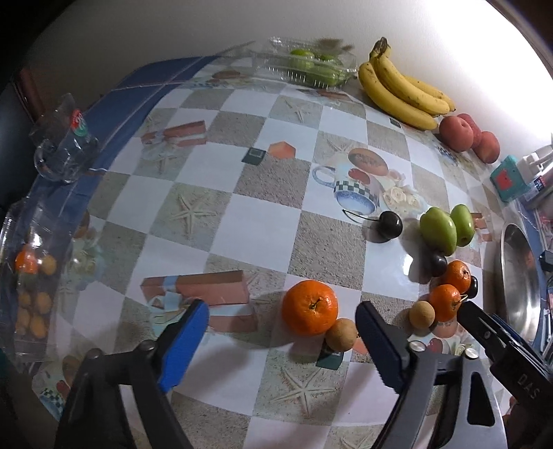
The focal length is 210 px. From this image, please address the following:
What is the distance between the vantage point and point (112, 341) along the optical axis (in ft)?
0.426

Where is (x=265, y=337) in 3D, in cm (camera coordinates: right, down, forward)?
(-1.1, 7.1, 14.9)

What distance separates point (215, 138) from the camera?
21.7cm

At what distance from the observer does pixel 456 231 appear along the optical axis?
0.180 m

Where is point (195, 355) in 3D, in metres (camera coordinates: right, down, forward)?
(-0.066, 0.087, 0.138)

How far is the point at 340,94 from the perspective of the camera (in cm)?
28.5

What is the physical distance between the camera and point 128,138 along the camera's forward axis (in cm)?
21.5

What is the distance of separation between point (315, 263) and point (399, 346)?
110 millimetres

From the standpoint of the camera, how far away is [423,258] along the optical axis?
18.7cm

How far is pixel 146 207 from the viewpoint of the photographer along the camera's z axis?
0.180m

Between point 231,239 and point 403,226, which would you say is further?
point 403,226

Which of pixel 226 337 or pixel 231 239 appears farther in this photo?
pixel 231 239

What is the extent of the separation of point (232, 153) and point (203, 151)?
0.111 feet

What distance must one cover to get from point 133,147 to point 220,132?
0.398 feet

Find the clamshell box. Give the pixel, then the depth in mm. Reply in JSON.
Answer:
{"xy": [311, 67], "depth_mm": 251}

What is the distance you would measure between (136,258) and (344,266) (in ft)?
0.614

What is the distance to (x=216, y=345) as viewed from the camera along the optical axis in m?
0.143

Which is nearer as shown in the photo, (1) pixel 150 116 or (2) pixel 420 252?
(2) pixel 420 252
